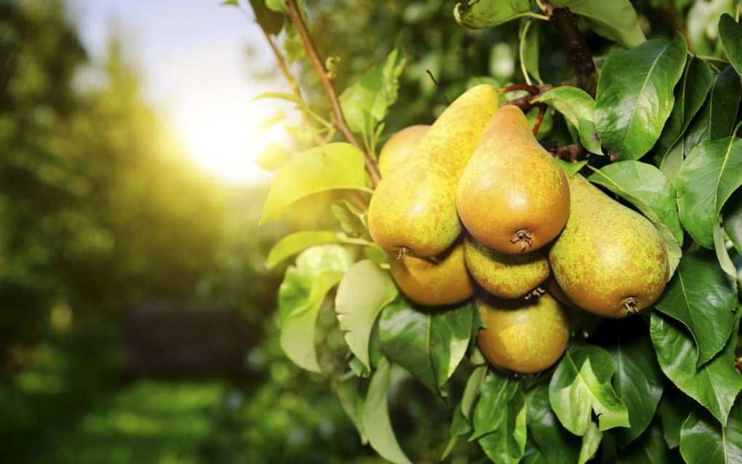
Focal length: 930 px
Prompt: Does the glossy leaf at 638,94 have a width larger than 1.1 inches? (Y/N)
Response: Y

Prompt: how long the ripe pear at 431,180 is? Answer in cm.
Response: Roughly 11 centimetres at its longest.

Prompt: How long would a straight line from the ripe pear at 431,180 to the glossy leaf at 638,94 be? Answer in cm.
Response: They're about 13 centimetres apart.

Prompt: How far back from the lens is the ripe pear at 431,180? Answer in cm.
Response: 53 centimetres.

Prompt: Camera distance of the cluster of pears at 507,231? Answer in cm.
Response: I'd estimate 50 centimetres.

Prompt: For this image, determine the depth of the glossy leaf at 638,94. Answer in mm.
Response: About 527 millimetres from the camera.

